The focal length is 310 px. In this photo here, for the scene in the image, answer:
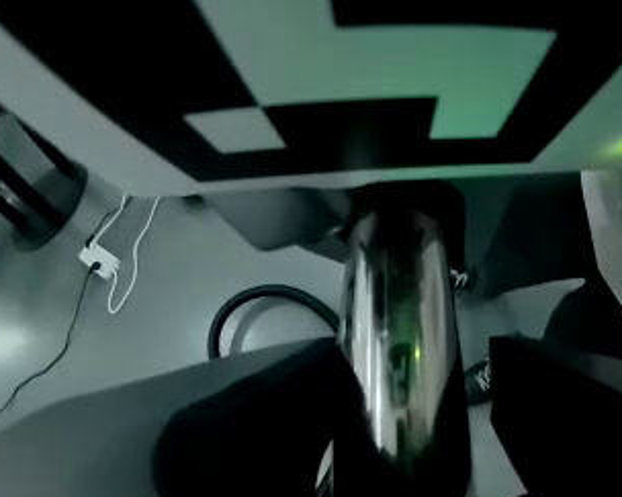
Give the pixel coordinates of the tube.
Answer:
(400, 330)

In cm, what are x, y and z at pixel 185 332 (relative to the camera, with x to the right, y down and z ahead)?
(-42.6, 28.3, 108.0)

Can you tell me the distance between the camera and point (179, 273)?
1.193 meters

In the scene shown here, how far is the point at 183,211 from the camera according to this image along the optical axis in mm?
1330

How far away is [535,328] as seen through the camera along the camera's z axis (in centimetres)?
76.9

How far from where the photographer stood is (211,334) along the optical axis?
958 millimetres

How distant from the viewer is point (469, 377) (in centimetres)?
77.5

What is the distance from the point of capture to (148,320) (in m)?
1.136

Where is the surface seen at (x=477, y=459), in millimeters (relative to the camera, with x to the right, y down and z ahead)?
(400, 598, 701)

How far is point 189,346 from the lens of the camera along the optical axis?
1.056 m

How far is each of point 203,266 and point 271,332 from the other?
366mm

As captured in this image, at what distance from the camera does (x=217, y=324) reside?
971mm

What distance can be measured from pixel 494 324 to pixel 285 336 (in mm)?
639
